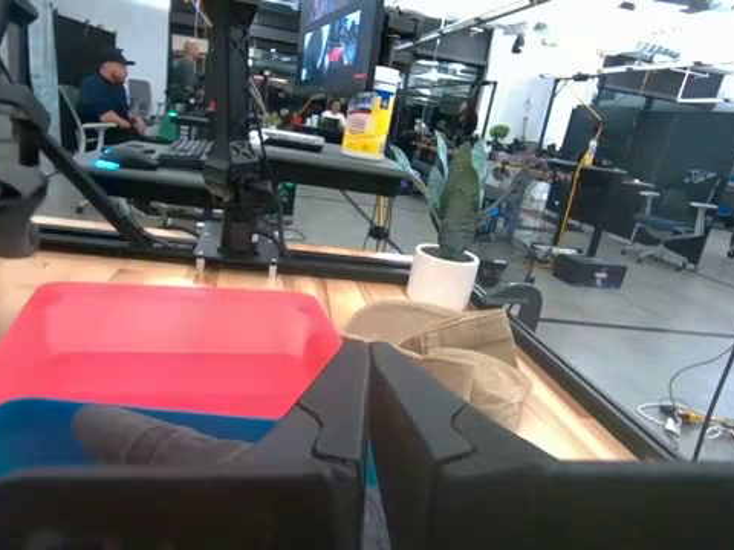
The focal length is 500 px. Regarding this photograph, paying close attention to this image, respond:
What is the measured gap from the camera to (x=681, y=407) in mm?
2478

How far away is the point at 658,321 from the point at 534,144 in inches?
81.59

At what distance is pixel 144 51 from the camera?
397.6 centimetres

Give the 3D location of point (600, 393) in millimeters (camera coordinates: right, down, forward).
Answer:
(242, 124, 537)

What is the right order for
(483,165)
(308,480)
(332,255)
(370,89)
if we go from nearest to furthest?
(308,480) < (483,165) < (332,255) < (370,89)

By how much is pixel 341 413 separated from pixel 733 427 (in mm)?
2830

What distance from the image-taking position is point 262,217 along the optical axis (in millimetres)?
761

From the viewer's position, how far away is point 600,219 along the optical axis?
470.8 centimetres

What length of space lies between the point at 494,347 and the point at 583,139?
4.873m

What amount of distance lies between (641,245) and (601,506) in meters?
5.649

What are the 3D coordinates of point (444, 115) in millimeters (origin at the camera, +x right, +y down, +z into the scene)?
(739, -1561, 4924)

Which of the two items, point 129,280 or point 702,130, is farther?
point 702,130

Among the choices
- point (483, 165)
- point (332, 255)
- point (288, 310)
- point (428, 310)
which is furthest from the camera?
point (332, 255)

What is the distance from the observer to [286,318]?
1.646 feet

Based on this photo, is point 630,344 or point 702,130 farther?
point 702,130

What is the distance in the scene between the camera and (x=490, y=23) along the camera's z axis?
4.692 m

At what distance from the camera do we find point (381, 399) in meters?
0.086

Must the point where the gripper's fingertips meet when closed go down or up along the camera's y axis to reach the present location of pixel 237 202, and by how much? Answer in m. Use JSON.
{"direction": "up", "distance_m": 0.125}

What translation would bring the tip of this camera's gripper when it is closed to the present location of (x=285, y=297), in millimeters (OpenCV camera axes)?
(-84, 3, 386)

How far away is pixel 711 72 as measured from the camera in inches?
181.12

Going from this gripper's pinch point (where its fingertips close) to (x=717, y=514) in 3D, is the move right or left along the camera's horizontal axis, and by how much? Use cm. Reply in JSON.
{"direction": "right", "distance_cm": 2.4}

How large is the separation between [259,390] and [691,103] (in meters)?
5.430

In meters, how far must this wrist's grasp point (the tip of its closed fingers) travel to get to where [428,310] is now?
0.472

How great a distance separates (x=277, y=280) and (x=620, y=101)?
495.5cm

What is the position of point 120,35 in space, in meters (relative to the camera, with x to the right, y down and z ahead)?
(-2.056, -1.993, 3.934)

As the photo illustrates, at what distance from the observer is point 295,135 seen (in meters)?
1.210

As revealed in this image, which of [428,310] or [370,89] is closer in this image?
[428,310]
